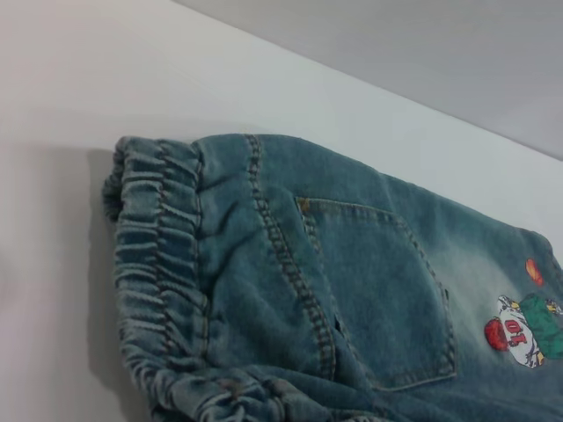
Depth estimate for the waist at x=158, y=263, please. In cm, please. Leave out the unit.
24.0
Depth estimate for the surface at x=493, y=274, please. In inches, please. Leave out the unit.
18.4
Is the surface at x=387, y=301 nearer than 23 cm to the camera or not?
no
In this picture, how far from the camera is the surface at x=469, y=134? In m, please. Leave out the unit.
0.600
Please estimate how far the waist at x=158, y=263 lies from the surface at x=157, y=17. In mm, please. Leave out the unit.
174
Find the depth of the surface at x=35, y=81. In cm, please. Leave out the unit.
25.8
